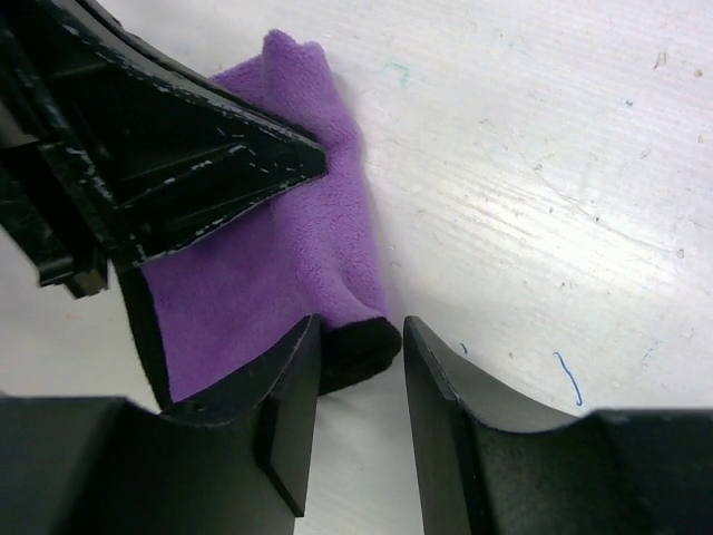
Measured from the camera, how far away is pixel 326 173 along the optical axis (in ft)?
0.598

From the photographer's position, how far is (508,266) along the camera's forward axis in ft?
0.609

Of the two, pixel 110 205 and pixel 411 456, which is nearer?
pixel 110 205

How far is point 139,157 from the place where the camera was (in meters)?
0.140

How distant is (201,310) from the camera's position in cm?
19.6

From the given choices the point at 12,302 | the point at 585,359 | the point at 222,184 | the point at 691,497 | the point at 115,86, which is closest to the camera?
the point at 691,497

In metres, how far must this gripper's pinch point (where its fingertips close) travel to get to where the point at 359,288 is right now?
0.028

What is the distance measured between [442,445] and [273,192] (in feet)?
0.400

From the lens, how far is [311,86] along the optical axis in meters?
0.179

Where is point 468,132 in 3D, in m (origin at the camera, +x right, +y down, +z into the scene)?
(0.044, -0.062, 0.189)

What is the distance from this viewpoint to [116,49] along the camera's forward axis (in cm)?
12.1

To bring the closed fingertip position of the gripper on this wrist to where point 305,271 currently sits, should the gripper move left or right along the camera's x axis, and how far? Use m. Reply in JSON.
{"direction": "left", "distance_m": 0.022}

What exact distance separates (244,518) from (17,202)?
109mm

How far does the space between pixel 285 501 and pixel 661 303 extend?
0.537ft

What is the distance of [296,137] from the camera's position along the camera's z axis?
0.165 metres

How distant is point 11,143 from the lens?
4.51 inches

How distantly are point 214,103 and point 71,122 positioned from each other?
0.136 ft

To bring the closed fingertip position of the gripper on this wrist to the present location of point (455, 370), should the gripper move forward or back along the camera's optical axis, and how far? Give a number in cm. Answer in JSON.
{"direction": "back", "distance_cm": 5.2}

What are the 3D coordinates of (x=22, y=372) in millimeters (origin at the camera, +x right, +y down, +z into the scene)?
(-183, 53, 232)

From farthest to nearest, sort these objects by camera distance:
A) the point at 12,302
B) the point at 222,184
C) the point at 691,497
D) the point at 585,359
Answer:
the point at 12,302 → the point at 585,359 → the point at 222,184 → the point at 691,497

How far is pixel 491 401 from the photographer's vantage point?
0.080 metres

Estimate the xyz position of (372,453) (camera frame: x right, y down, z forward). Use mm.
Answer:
(3, 80, 197)

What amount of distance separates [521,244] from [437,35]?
99 millimetres

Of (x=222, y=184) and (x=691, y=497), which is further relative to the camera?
(x=222, y=184)

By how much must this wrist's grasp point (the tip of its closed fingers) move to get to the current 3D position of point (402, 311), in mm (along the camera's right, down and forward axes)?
(18, -2, 45)

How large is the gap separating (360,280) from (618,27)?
14.8 centimetres

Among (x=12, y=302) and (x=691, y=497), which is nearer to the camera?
(x=691, y=497)
